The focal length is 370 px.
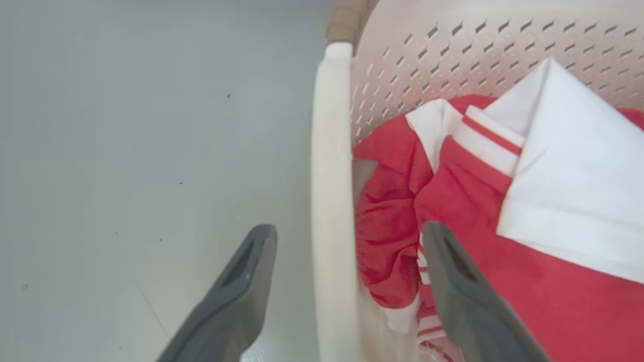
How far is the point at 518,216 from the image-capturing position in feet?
0.48

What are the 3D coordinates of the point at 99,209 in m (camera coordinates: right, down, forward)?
(-0.143, 0.019, 0.252)

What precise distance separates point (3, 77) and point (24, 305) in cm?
15.5

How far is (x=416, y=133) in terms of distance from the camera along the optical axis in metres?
0.19

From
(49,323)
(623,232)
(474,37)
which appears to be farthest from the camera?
(49,323)

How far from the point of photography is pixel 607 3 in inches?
6.62

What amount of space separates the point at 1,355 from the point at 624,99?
0.42m

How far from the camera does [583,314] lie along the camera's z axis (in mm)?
142

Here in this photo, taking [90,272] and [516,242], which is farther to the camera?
[90,272]

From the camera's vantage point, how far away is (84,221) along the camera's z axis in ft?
0.82

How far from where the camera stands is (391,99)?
19.8 cm

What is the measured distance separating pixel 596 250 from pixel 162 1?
313 mm

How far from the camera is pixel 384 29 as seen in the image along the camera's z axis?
154mm

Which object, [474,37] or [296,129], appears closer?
[474,37]

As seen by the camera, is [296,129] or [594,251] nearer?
[594,251]

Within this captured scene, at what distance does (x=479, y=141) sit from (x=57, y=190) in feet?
0.85

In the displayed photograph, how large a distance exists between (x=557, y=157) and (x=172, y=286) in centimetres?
22.6

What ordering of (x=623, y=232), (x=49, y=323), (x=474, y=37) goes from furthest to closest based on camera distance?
(x=49, y=323) > (x=474, y=37) > (x=623, y=232)

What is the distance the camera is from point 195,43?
0.28 meters

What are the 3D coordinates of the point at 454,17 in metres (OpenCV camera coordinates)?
(0.061, -0.075, 0.171)

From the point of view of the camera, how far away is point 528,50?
0.19m

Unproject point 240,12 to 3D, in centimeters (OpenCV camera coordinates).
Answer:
(-6.0, -12.4, 29.0)

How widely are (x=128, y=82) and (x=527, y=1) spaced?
9.94 inches
